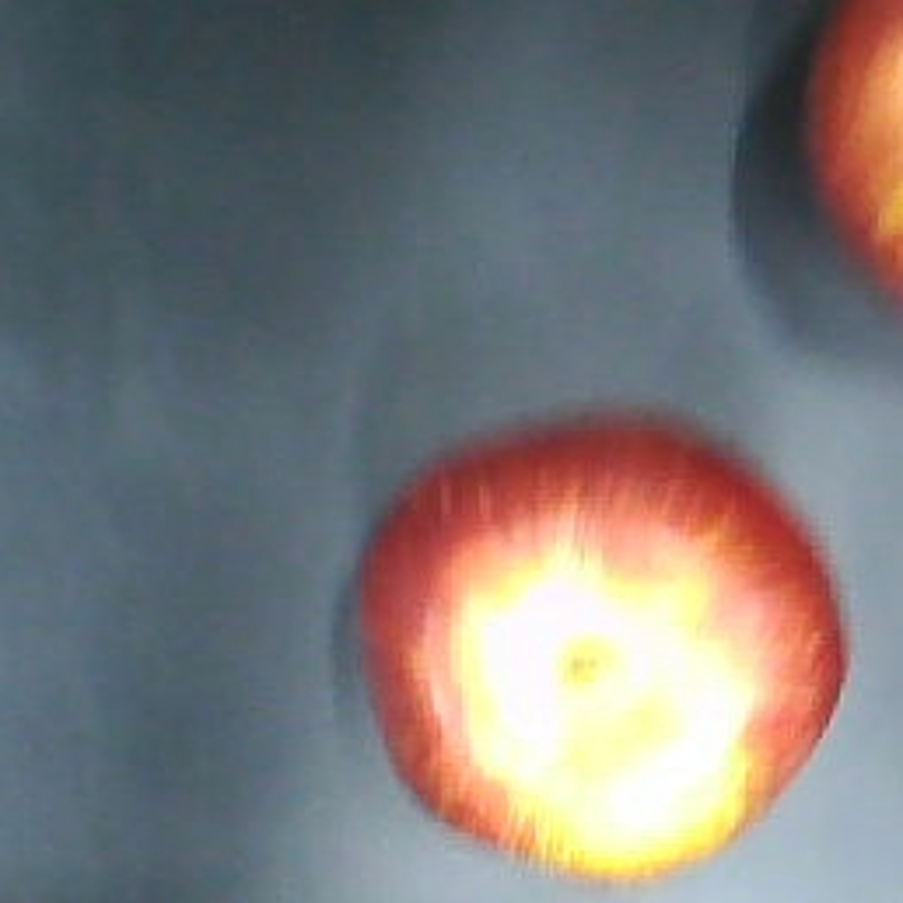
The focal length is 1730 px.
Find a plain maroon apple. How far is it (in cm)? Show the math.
Position in the image: (603, 631)
Edge pixels: (380, 716), (828, 577)
Apparent size = sqrt((828 - 380)^2 + (716 - 577)^2) = 469 px
Real size ≈ 7.1 cm
Distance from the camera = focal length * real size / apparent size = 1730 * 7.1 / 469 = 26.2 cm
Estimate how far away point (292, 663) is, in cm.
33.0
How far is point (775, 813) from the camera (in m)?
0.330
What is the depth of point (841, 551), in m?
0.330
